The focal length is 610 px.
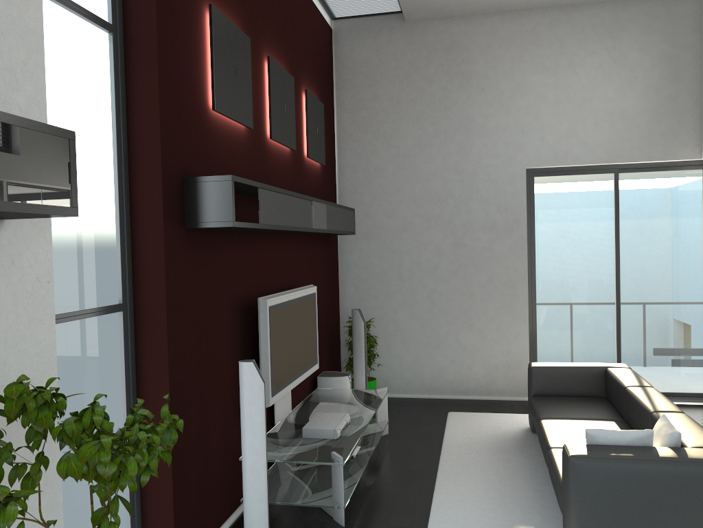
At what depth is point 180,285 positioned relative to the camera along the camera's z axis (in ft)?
11.6

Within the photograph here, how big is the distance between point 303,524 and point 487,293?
3.90 m

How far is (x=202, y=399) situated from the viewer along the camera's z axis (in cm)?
378

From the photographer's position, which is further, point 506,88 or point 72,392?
point 506,88

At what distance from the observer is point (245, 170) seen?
4555 mm

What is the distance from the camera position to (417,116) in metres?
7.26

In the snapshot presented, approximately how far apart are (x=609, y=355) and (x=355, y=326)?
298cm

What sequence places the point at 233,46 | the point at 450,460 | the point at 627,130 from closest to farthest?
the point at 233,46, the point at 450,460, the point at 627,130

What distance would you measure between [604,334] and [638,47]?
322cm

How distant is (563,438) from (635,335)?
3.03 m

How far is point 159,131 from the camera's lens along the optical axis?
3.34 metres

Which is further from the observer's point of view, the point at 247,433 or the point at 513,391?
the point at 513,391

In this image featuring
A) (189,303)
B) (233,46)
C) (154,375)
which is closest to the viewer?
(154,375)

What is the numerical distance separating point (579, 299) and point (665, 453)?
388cm

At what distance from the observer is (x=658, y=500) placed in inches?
129

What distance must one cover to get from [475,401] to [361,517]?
325 cm

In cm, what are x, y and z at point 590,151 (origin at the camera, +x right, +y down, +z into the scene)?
(270, -127, 688)

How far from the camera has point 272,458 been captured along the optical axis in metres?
4.12

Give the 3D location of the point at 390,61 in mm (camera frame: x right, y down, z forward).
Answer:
(465, -2426, 7305)

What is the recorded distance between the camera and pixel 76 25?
2.99 m

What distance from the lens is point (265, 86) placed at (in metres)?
5.02

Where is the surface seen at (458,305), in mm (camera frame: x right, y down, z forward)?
(1269, 494, 7236)

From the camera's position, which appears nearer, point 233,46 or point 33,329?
point 33,329
